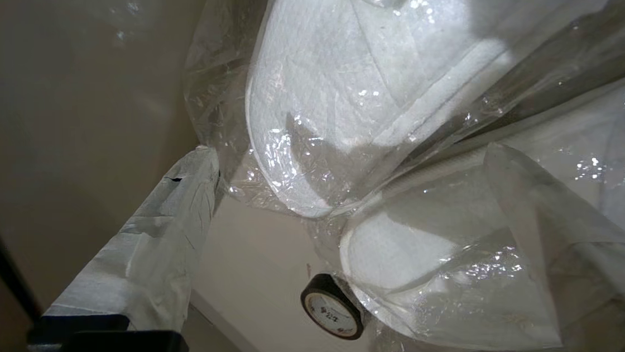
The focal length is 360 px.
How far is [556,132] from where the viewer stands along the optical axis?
0.142m

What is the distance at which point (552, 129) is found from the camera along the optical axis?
14.3 cm

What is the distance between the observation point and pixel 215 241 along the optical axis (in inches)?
16.73

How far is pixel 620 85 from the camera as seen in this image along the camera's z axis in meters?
0.129

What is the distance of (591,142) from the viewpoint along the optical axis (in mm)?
137

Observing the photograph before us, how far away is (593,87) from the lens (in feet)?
0.441

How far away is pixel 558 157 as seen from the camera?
0.142 m

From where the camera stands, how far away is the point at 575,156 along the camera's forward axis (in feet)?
0.460
